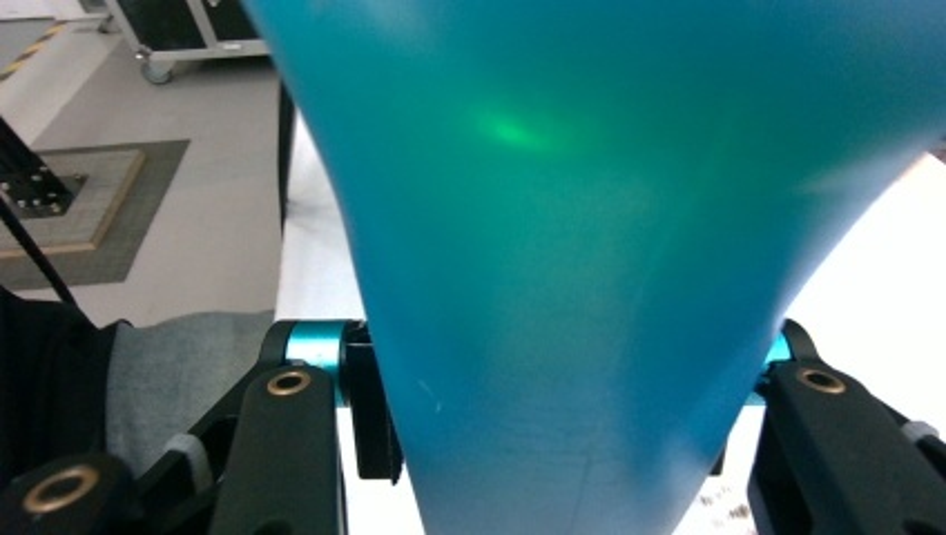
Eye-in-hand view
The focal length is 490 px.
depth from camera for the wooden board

1389 mm

